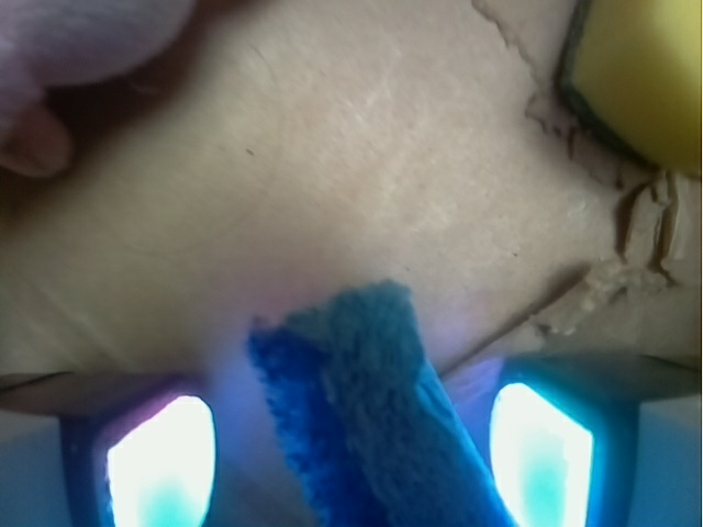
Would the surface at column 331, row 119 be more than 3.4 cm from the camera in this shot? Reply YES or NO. YES
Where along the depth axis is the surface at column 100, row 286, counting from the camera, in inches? 3.4
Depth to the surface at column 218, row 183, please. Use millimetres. 84
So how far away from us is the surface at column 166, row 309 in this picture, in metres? 0.087
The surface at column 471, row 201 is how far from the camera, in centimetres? 8.2
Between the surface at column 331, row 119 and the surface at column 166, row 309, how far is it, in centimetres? 6.0
